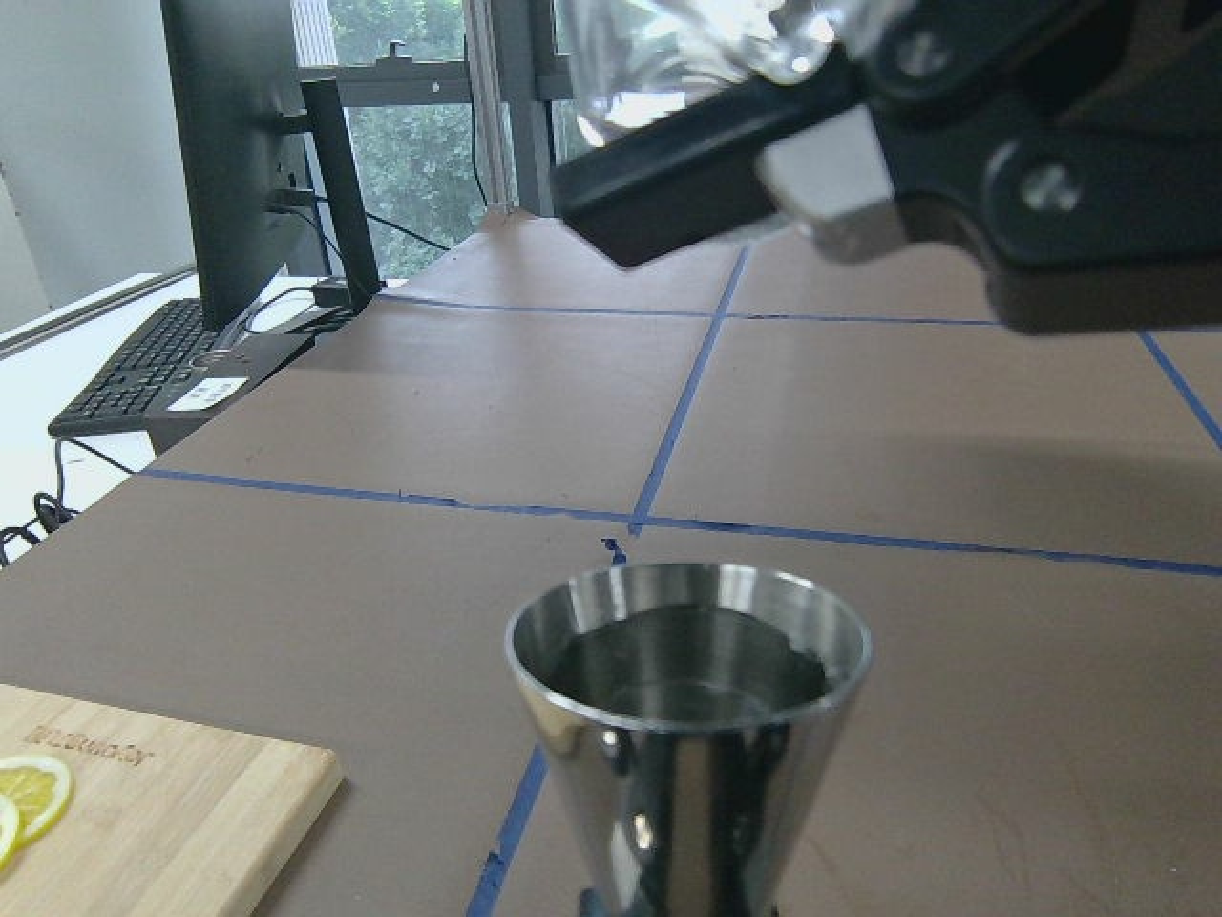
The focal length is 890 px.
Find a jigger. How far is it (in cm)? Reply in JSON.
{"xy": [690, 688], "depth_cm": 14.9}
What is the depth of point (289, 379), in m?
0.840
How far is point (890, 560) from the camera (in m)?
0.539
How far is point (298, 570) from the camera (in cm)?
56.4
